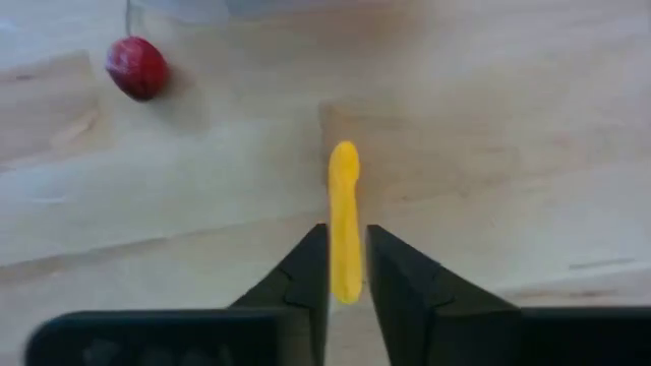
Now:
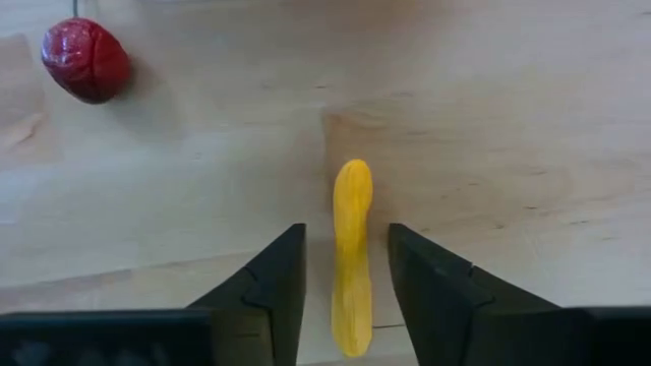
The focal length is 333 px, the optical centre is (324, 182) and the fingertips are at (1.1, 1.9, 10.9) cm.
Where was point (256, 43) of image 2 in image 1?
[268, 53]
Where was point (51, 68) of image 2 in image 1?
[113, 75]
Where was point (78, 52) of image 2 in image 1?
[134, 62]
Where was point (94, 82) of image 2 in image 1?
[144, 86]
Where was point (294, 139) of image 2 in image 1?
[297, 128]
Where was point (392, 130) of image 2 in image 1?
[375, 119]
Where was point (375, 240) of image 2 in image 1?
[363, 208]
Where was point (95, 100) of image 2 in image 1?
[143, 99]
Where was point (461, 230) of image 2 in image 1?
[431, 198]
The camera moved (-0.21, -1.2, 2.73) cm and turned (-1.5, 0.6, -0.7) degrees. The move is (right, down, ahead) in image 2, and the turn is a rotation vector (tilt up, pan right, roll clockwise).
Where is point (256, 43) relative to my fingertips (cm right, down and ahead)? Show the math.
Match in image 1: (268, 53)
Lens distortion: small
Without the rotation = (268, 53) rotated by (1.5, -0.6, 0.7) degrees = (265, 42)
Shift in x = 265 - 256 = 9 px, too small to triangulate
Depth by eye: about 10.2 cm
Right of the camera = (x - centre x) * depth / focal length = (256 - 324) * 10.2 / 333 = -2.1 cm
Down from the camera = (y - centre y) * depth / focal length = (43 - 182) * 10.2 / 333 = -4.3 cm
Offset = (right, down, depth) - fingertips = (-2.1, -4.3, 10.2) - (1.1, 1.9, 10.9) = (-3.2, -6.2, -0.7) cm
Between the fingers? no
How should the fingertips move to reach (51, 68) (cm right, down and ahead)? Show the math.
Match in image 1: (113, 75)
Lens distortion: small
Without the rotation = (113, 75) rotated by (1.5, -0.6, 0.7) degrees = (108, 62)
Shift in x = 108 - 51 = 57 px
Pixels from centre = 108 - 324 = -216 px
Depth = (focal length * move right - pixels from centre * move ahead) / shift = (333 * (-0.21) - (-216) * 2.73) / 57 = (-69.93 - (-589.68)) / 57 = 519.75 / 57 = 9.1 cm
Right of the camera = (x - centre x) * depth / focal length = (51 - 324) * 9.1 / 333 = -7.5 cm
Down from the camera = (y - centre y) * depth / focal length = (68 - 182) * 9.1 / 333 = -3.1 cm
Offset = (right, down, depth) - fingertips = (-7.5, -3.1, 9.1) - (1.1, 1.9, 10.9) = (-8.6, -5.0, -1.8) cm
Between the fingers? no
